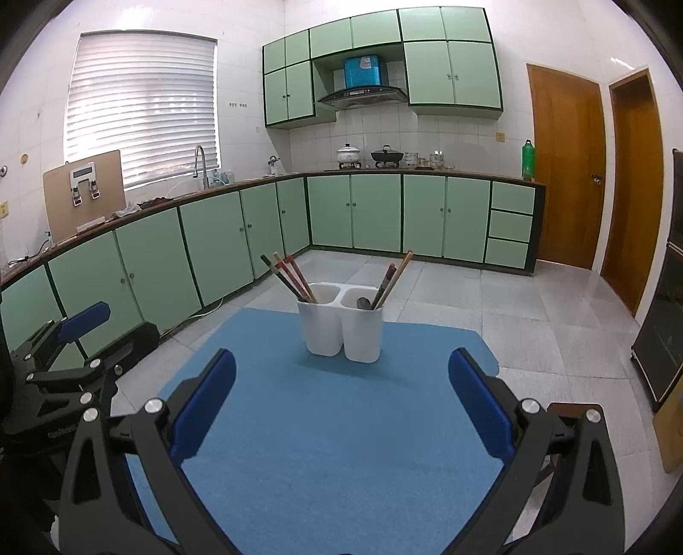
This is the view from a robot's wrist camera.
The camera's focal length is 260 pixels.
* **the blue mat at (337,427) distance from the white two-compartment utensil holder at (340,326):** 0.18 meters
* **the blue mat at (337,427)-to-dark spoon at (363,303) depth gap:** 0.07 meters
* **point (461,226) distance from the dark spoon at (363,303):** 1.82 meters
* **farther from lens, point (516,295) or the white two-compartment utensil holder at (340,326):** Point (516,295)
* **greater camera distance (point (432,226), point (566,313)):** Point (432,226)
* **spatial distance point (264,285) to point (516,295):** 1.87 meters
* **estimated depth of point (461,226):** 1.92 meters
